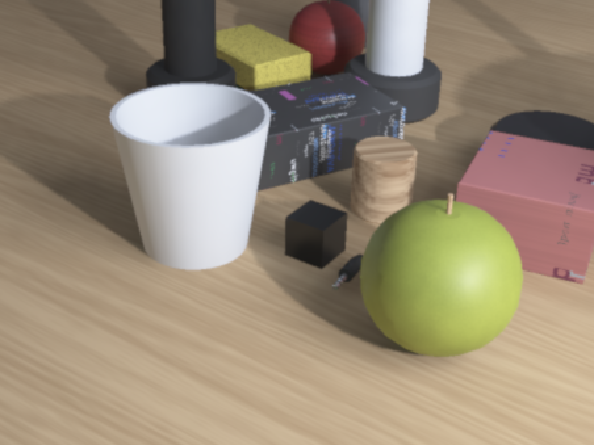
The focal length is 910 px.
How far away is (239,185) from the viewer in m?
0.498

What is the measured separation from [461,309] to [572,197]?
13.1 centimetres

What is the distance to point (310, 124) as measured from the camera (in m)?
0.604

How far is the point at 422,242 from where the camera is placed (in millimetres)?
423

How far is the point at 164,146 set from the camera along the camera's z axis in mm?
469

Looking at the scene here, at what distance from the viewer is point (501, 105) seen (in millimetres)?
739

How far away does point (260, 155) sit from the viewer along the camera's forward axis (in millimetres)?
506

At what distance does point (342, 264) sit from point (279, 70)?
0.822 ft

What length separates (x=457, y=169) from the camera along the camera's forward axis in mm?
638

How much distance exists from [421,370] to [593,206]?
140mm

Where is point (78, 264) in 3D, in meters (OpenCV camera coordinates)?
(-0.125, 0.024, 0.524)

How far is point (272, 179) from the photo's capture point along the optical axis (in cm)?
60.4

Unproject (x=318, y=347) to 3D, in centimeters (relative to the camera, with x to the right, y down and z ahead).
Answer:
(1.1, 6.4, 46.4)

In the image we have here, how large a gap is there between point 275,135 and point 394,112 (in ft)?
0.311
